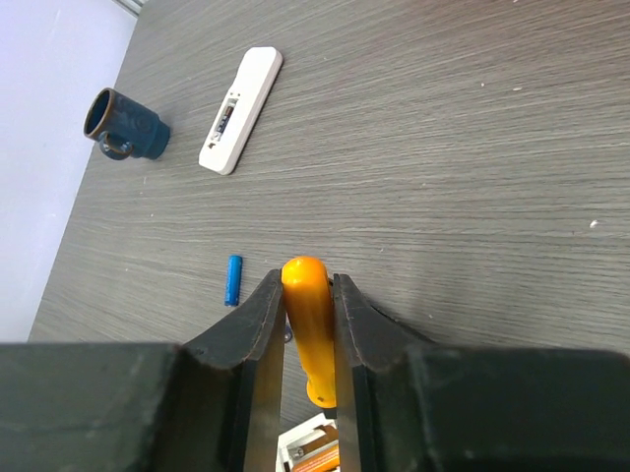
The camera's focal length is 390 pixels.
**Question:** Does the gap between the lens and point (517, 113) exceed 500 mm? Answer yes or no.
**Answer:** No.

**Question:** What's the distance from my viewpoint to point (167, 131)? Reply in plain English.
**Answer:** Point (167, 131) lies at roughly 486 mm from the camera.

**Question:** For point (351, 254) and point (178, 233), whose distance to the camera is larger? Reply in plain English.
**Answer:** Of point (351, 254) and point (178, 233), the camera is farther from point (178, 233).

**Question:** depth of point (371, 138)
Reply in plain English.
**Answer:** Point (371, 138) appears at a camera distance of 279 mm.

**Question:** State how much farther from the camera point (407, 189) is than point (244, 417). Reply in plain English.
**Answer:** The camera's distance to point (407, 189) is greater than its distance to point (244, 417) by 180 mm.

